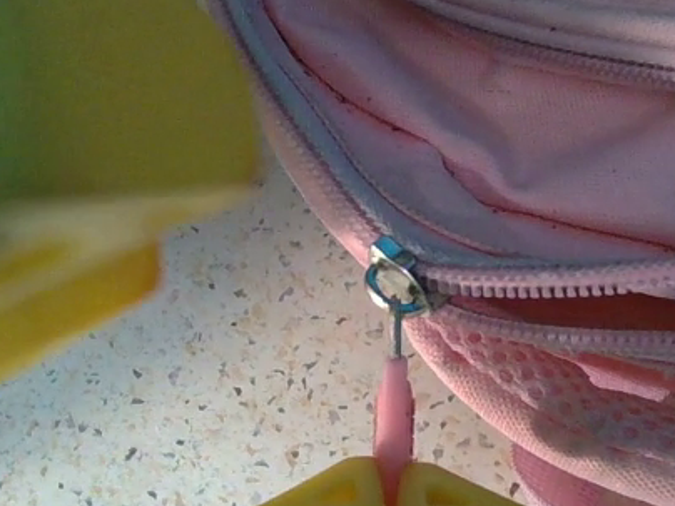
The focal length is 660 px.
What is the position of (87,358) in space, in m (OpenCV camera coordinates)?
(-0.072, 0.031, 0.194)

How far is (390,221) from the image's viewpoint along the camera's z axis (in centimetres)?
10.2

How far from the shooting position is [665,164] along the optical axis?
0.104 m

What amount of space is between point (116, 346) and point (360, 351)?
0.072 metres

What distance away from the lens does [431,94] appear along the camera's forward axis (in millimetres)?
119

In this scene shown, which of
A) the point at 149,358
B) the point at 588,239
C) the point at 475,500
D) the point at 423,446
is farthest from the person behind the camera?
the point at 149,358

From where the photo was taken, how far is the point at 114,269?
117mm

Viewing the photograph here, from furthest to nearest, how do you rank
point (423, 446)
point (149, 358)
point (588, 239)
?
point (149, 358), point (423, 446), point (588, 239)

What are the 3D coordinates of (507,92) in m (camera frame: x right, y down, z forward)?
(0.031, -0.029, 0.117)

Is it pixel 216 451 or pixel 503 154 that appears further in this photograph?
pixel 216 451

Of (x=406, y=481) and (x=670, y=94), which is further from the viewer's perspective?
(x=670, y=94)

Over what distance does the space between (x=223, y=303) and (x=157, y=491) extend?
54 millimetres

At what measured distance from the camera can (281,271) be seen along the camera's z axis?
0.183 meters

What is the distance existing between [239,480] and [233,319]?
0.043m

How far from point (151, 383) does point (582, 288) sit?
0.132 metres

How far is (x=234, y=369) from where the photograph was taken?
0.595ft

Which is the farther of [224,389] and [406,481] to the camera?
[224,389]

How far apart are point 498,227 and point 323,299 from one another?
79 mm

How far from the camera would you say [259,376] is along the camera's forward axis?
7.05 inches

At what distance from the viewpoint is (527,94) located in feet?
0.381

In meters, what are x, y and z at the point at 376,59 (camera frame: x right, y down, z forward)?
(0.007, -0.036, 0.121)

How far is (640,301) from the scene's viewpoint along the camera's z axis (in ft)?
0.330

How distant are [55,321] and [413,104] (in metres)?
0.071
